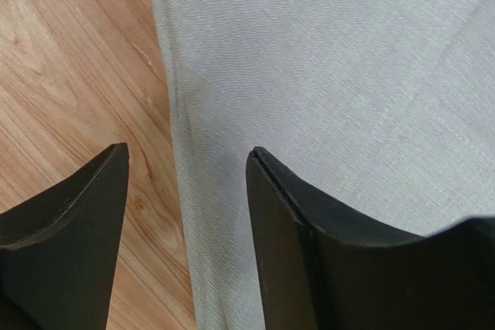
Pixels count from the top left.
Is the cloth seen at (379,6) within a radius of 200 mm around the gripper fingertips? Yes or no?

yes

